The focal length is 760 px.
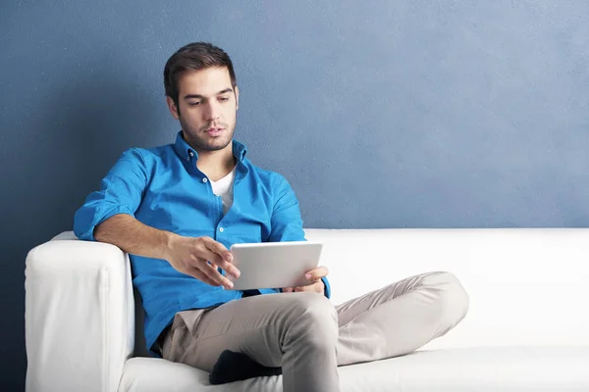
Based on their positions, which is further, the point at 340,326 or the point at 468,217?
the point at 468,217

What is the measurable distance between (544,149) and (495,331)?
782 millimetres

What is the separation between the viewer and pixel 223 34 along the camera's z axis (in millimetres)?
2713

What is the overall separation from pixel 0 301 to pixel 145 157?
0.84m

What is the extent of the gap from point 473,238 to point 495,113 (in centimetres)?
52

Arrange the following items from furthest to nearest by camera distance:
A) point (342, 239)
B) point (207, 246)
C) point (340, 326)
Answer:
point (342, 239), point (340, 326), point (207, 246)

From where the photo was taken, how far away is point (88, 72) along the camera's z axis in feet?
8.75

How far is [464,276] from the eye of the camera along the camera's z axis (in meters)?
2.54

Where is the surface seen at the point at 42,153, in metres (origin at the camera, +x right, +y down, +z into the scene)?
(-0.88, -0.15, 2.68)

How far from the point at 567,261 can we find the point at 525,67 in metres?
0.75

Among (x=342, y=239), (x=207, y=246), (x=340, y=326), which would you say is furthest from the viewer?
(x=342, y=239)

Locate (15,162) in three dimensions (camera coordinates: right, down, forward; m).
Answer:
(-0.98, -0.12, 2.67)

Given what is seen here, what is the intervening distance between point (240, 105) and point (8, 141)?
0.82m

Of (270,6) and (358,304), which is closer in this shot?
(358,304)

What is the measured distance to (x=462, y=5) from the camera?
279cm

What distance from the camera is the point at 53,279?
184 cm

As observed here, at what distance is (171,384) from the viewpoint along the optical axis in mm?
1825

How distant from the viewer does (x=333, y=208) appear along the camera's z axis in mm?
2807

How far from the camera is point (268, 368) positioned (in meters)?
1.87

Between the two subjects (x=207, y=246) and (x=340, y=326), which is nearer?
(x=207, y=246)

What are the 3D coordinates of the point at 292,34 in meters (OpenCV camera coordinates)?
(-0.01, -0.58, 2.74)

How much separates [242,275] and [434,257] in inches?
37.1

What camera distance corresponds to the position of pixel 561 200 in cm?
287
